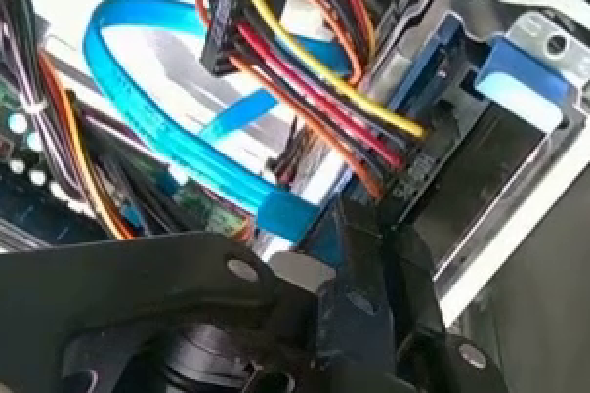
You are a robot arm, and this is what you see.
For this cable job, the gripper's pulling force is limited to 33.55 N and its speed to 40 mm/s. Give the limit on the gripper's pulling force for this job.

The pulling force is limited to 33.55 N.

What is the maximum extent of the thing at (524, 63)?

about 1.7 cm

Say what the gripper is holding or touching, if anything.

The black gripper's tip is right by the end of the flat blue cable, but it isn't clear whether it is gripping it.

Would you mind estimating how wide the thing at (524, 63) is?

about 1.1 cm

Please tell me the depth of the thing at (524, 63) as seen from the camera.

about 14.2 cm

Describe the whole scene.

The photo looks into an open computer, with a flat blue cable looping across a light metal surface and a bundle of yellow, red, orange and black wires running to a drive in a bay on the right. Part of a circuit board and more wires are on the left. Black gripper parts fill much of the bottom of the view.

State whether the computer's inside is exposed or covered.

Exposed

